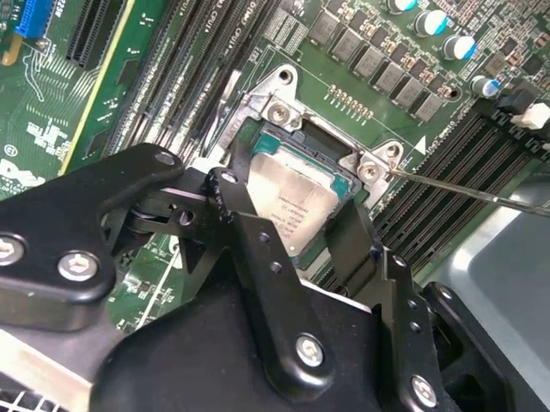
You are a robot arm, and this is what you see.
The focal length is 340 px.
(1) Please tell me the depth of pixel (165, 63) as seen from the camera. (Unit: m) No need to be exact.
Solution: 0.13 m
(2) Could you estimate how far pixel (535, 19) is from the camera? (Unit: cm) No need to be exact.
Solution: 13 cm
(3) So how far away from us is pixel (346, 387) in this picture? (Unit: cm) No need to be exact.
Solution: 7 cm
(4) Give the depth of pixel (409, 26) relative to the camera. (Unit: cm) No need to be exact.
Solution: 13 cm
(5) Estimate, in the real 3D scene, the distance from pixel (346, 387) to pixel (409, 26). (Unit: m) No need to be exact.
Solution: 0.13 m
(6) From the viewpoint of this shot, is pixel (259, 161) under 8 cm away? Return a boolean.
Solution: false
